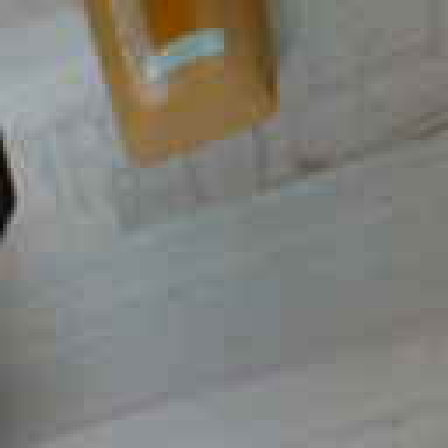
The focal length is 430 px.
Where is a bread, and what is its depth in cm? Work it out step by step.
Position in the image: (183, 71)
Edge pixels: (106, 85), (267, 38)
Size in the image = sqrt((267 - 106)^2 + (85 - 38)^2) = 168 px
True size ≈ 4.2 cm
Distance = focal length * true size / size in the image = 430 * 4.2 / 168 = 10.8 cm
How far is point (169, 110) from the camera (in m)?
0.11
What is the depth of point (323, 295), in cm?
16.9
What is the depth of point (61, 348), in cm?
17.1
